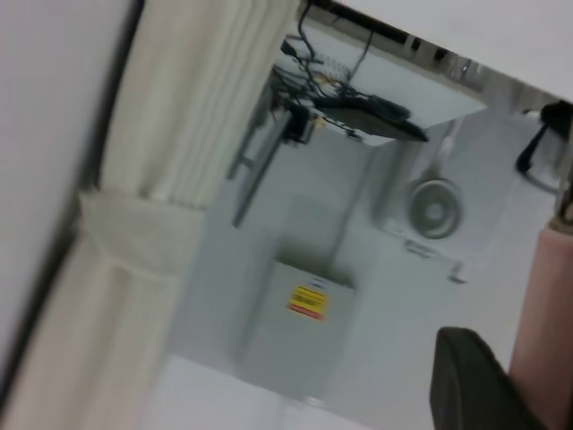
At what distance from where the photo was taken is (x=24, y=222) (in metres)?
0.652

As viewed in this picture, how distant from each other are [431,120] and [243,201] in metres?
0.583

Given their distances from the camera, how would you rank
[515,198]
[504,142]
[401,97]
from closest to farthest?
[401,97]
[504,142]
[515,198]

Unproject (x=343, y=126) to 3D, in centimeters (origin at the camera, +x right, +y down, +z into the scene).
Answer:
(24.2, -36.8, 214.6)

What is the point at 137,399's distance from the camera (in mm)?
814

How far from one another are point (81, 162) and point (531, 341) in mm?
712

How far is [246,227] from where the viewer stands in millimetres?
2943

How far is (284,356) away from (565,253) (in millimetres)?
2981

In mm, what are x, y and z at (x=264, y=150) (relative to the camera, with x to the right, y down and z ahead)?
(-54, -216, 1695)

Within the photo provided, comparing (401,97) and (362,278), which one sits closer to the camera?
(401,97)

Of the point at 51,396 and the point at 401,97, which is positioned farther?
the point at 401,97

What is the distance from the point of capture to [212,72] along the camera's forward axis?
2.380ft

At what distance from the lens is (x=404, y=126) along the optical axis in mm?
1569

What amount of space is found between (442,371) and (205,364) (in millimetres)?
3047

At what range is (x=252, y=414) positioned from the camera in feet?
9.953

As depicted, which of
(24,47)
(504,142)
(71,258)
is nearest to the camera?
(24,47)

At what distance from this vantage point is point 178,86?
0.719 meters

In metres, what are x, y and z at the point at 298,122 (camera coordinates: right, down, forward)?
(0.062, -0.364, 2.023)

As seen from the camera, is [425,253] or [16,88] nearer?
[16,88]

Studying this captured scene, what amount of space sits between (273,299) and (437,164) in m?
1.133

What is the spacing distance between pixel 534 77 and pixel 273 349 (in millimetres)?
2530

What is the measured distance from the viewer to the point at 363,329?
2944 millimetres

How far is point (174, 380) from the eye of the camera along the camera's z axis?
304.4cm
